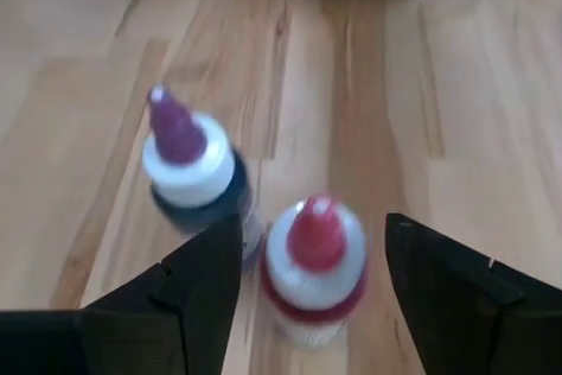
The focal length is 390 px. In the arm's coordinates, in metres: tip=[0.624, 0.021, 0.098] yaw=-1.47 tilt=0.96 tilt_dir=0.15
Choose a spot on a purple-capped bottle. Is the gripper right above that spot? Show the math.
Purple-capped bottle: pixel (192, 176)
Where the gripper would land: (313, 309)
Gap right in the image ≈ -0.037 m
Gap up in the image ≈ 0.017 m
Image right, in the arm's axes = (cos(yaw), sin(yaw)) = (cos(-1.47), sin(-1.47)) = (0.101, -0.995)
Image up, in the arm's axes = (-sin(yaw), cos(yaw)) = (0.995, 0.101)
Move = gap right × image right + gap up × image up = -0.037 × (0.101, -0.995) + 0.017 × (0.995, 0.101) = (0.013, 0.039) m
Target = tip + move = (0.624, 0.021) + (0.013, 0.039) = (0.637, 0.060) m
Length of the move = √(0.013² + 0.039²) = 0.041 m
Lined up (within 0.02 m)? 0.041 ≥ 0.02, so no
